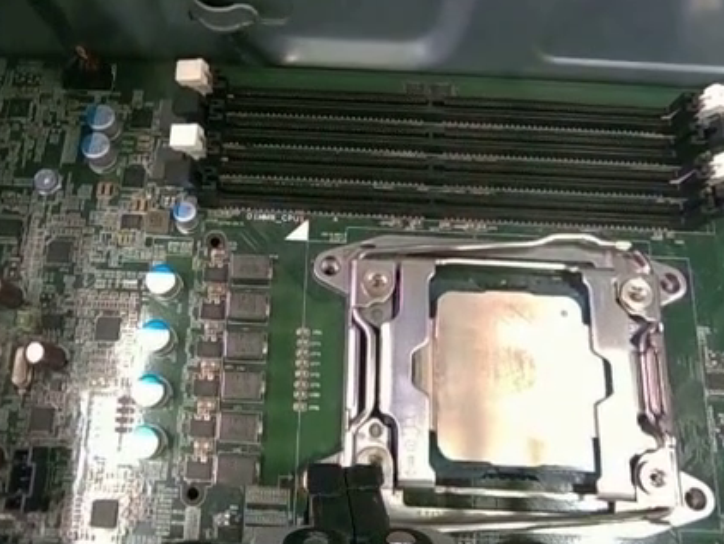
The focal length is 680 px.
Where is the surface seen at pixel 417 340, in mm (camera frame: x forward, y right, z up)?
(178, 14, -17)

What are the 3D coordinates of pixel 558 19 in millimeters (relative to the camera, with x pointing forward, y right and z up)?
(185, 53, 68)

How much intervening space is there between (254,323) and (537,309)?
7.4 cm

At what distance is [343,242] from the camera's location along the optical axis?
18.9 cm

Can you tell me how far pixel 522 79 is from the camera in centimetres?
20.7

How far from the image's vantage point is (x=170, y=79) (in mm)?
198

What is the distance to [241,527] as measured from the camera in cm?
16.9

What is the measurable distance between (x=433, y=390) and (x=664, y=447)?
0.06 metres

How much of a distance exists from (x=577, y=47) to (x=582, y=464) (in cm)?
11.4

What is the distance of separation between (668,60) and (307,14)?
0.350 ft

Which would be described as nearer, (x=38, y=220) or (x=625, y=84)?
(x=38, y=220)

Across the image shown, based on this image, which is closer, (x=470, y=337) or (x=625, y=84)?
(x=470, y=337)

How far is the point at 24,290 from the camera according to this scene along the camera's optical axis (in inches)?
7.00

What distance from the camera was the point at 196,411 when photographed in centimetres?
17.4

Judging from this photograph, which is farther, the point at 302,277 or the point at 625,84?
the point at 625,84

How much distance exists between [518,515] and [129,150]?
143 mm

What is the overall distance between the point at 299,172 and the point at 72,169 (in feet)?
0.21

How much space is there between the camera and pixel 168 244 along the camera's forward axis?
0.18 metres

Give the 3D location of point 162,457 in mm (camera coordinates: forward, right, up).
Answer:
(171, -51, -47)

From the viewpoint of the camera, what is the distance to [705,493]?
180 millimetres

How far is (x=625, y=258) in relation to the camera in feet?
0.63
